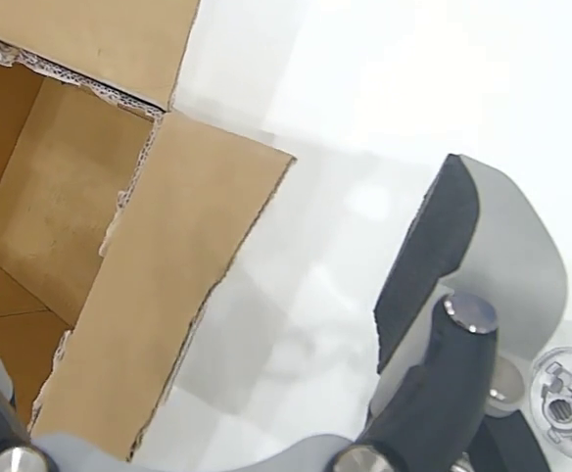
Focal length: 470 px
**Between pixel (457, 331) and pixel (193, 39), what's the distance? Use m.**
Roughly 0.412 m.

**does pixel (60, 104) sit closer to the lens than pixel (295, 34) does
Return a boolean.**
False

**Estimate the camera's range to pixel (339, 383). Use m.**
Roughly 0.382 m.

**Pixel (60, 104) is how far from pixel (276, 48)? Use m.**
Roughly 0.248 m.

